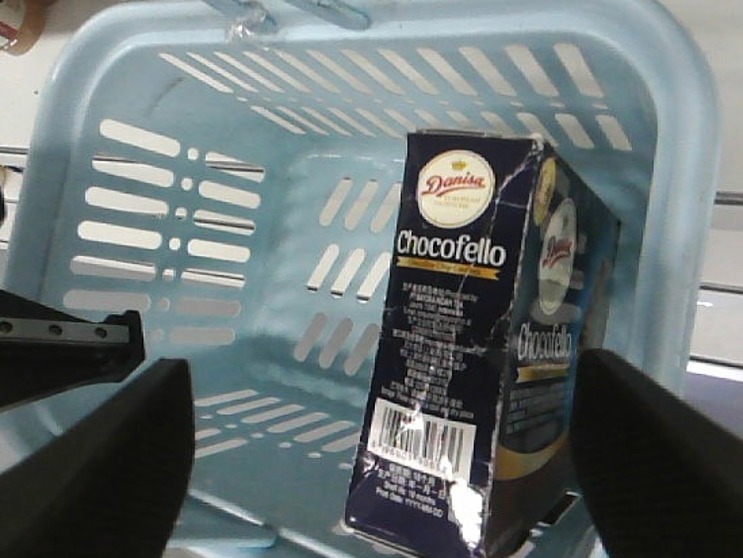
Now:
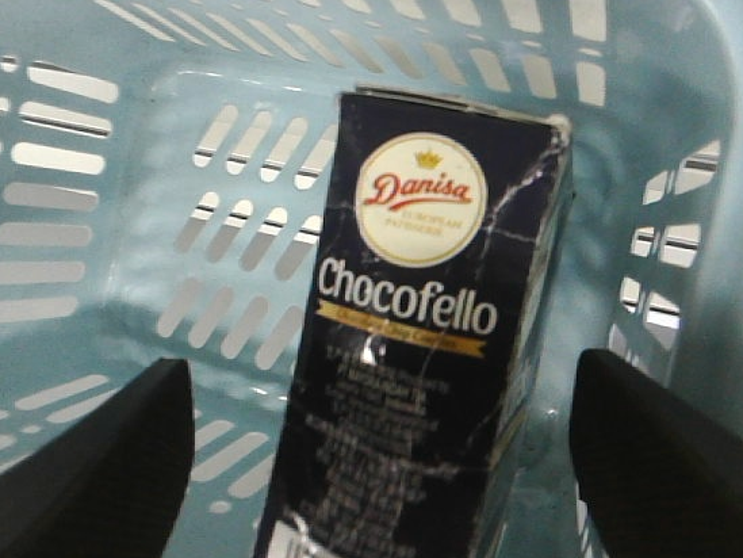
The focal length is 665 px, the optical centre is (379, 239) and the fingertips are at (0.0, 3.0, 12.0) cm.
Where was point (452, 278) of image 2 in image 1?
[475, 232]
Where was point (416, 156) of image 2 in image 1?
[451, 164]
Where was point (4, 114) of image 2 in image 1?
[189, 190]
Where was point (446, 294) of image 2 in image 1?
[472, 242]
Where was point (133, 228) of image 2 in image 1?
[275, 276]
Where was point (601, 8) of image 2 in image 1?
[590, 74]
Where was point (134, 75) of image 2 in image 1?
[276, 160]
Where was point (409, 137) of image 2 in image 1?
[447, 153]
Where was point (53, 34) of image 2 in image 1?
[222, 133]
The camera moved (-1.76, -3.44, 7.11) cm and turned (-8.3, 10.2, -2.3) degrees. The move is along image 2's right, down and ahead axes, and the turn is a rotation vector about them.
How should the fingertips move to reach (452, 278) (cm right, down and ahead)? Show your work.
Same point in image 1: (475, 232)
Lens distortion: small
With the camera's turn undone = (475, 232) rotated by (8.3, -10.2, 2.3) degrees = (358, 137)
Parallax in y = 137 - 278 = -141 px
Pixels from centre = 137 - 239 = -102 px
Depth = (focal length * move down - pixels from centre * move ahead) / parallax = (665 * (-3.44) - (-102) * 7.11) / (-141) = (-2287.6 - (-725.22)) / (-141) = -1562.38 / (-141) = 11.1 cm
Right of the camera = (x - centre x) * depth / focal length = (452 - 379) * 11.1 / 665 = 1.2 cm
Down from the camera = (y - centre y) * depth / focal length = (278 - 239) * 11.1 / 665 = 0.7 cm
Offset = (right, down, depth) - fingertips = (1.2, 0.7, 11.1) - (0.0, 3.0, 12.0) = (1.2, -2.3, -0.9) cm
Between the fingers? no
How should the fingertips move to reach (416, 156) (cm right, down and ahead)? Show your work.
Same point in image 1: (451, 164)
Lens distortion: small
With the camera's turn undone = (451, 164) rotated by (8.3, -10.2, 2.3) degrees = (337, 65)
Parallax in y = 65 - 156 = -91 px
Pixels from centre = 65 - 239 = -174 px
Depth = (focal length * move down - pixels from centre * move ahead) / parallax = (665 * (-3.44) - (-174) * 7.11) / (-91) = (-2287.6 - (-1237.14)) / (-91) = -1050.46 / (-91) = 11.5 cm
Right of the camera = (x - centre x) * depth / focal length = (416 - 379) * 11.5 / 665 = 0.6 cm
Down from the camera = (y - centre y) * depth / focal length = (156 - 239) * 11.5 / 665 = -1.4 cm
Offset = (right, down, depth) - fingertips = (0.6, -1.4, 11.5) - (0.0, 3.0, 12.0) = (0.6, -4.4, -0.5) cm
Between the fingers? no
